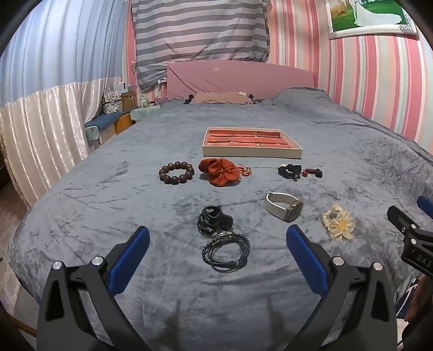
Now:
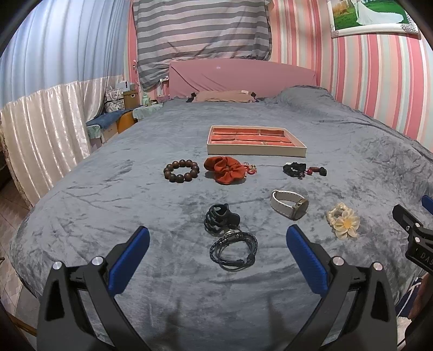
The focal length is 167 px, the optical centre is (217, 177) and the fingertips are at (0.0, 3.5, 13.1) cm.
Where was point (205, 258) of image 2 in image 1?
[198, 259]
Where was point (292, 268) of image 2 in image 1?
[284, 270]
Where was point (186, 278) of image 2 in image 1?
[179, 279]
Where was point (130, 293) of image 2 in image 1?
[123, 293]
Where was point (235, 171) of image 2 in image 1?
[229, 173]
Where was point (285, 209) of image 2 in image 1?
[279, 211]
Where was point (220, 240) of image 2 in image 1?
[212, 242]
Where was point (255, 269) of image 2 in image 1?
[247, 271]
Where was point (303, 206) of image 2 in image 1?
[297, 208]
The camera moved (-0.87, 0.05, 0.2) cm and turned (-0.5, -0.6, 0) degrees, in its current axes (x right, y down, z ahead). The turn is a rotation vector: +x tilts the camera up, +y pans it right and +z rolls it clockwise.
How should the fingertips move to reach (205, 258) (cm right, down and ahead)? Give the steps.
In image 1: (198, 259)
Lens distortion: small
Without the rotation = (198, 259) rotated by (0.5, 0.6, 0) degrees = (200, 257)
Parallax in x = 200 - 205 = -5 px, too small to triangulate
Depth ≈ 21.9 cm
Right of the camera ≈ -1.7 cm
Down from the camera ≈ 11.8 cm
Offset = (right, down, depth) - fingertips = (-1.7, 11.8, 21.9) - (0.0, 3.5, 13.1) = (-1.7, 8.3, 8.8) cm
Would closing now pinch that exact spot? no
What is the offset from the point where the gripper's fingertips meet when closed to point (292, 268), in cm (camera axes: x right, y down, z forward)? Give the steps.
In image 1: (284, 270)
Lens distortion: too large to triangulate
Depth ≈ 19.2 cm
Right of the camera ≈ 10.5 cm
Down from the camera ≈ 12.9 cm
Offset = (right, down, depth) - fingertips = (10.5, 12.9, 19.2) - (0.0, 3.5, 13.1) = (10.5, 9.4, 6.1) cm
Would closing now pinch that exact spot? no
